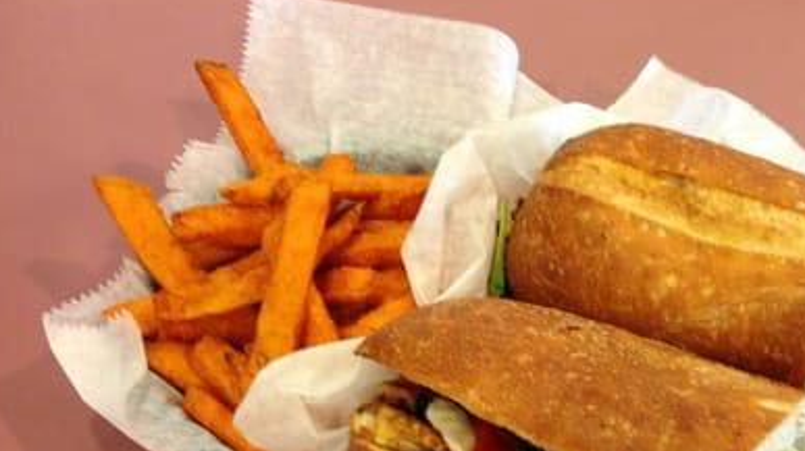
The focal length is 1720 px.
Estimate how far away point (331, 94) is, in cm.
66.5
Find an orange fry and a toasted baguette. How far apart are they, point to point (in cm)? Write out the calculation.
Orange fry: at (292, 273), depth ≈ 57.1 cm
Toasted baguette: at (608, 400), depth ≈ 52.5 cm
Difference in the image plane ≈ 11.1 cm
Depth difference = 57.1 - 52.5 = 4.6 cm
Straight-line distance = √(difference in the image plane² + depth difference²) = √(11.1² + 4.6²) = 12.0 cm
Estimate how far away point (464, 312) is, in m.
0.563
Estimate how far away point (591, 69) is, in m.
0.742
